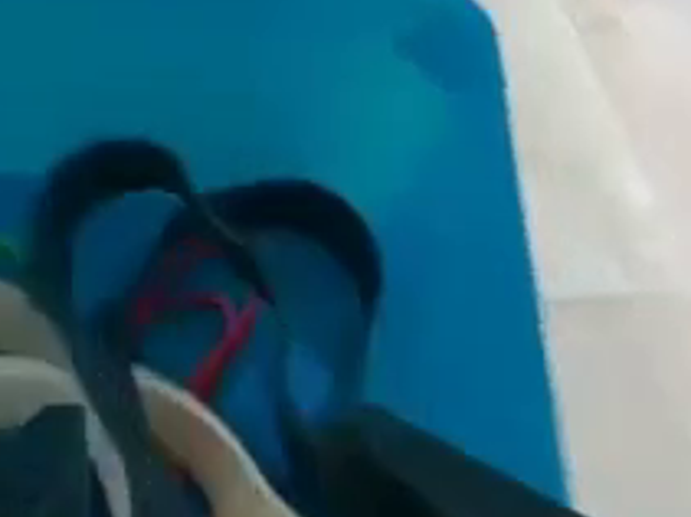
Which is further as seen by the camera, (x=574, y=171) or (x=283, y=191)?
(x=574, y=171)

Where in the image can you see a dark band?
(149, 502)

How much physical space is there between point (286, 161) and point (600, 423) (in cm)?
9.1

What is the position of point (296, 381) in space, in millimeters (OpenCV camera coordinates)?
(-11, 26, 227)

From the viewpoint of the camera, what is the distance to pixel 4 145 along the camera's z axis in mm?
244

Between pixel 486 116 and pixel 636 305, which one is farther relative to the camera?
pixel 636 305

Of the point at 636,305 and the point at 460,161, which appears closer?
the point at 460,161

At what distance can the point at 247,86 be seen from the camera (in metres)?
0.241

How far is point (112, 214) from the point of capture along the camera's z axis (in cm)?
24.1

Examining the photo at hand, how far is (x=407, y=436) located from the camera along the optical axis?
10.1 cm

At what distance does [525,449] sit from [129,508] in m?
0.060

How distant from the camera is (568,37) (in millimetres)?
333

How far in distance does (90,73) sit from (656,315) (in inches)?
5.73

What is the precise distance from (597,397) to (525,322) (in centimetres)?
8.6

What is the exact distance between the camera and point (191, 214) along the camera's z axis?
0.801 ft

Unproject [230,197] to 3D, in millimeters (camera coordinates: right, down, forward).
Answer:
(-28, -14, 251)

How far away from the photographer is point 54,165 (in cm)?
24.5

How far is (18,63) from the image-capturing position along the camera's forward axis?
22.9cm
